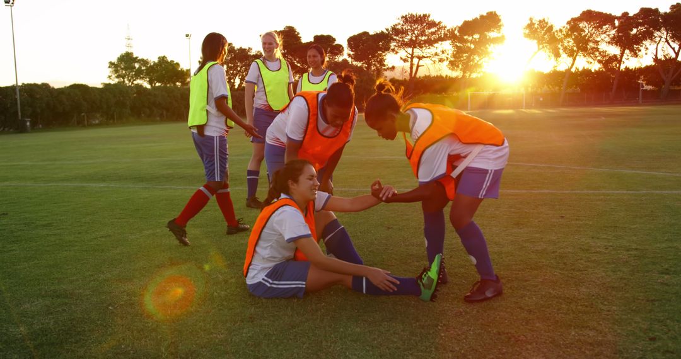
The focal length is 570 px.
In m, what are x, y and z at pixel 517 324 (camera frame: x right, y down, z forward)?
(1.03, 0.84, 3.28)

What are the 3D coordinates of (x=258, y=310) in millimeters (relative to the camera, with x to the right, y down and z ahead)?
(-520, 838, 3602)

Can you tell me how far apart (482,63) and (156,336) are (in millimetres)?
72803

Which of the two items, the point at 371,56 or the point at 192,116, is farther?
the point at 371,56

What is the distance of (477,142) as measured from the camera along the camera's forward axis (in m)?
3.69

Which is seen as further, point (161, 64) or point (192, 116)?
point (161, 64)

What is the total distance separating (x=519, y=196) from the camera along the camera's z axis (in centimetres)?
744

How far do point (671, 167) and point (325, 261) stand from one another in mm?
8432

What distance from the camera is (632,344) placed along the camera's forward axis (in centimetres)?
295

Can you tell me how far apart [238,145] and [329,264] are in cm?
1534

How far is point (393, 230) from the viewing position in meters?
5.77

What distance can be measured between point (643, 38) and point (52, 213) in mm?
75832

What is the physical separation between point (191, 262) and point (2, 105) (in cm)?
3928

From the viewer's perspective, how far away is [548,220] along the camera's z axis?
594 cm

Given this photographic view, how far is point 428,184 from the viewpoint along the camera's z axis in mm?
3631

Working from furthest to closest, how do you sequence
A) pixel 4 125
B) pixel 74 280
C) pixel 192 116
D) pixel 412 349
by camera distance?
1. pixel 4 125
2. pixel 192 116
3. pixel 74 280
4. pixel 412 349

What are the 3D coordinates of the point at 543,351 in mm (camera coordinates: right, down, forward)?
(1048, 888, 2922)

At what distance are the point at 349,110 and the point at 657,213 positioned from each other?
155 inches

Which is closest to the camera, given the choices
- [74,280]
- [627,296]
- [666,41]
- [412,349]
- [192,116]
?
[412,349]

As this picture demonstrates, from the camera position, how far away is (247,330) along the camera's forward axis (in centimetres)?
328

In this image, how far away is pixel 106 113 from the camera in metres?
46.4

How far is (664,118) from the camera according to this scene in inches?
1004

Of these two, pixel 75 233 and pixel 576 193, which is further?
pixel 576 193
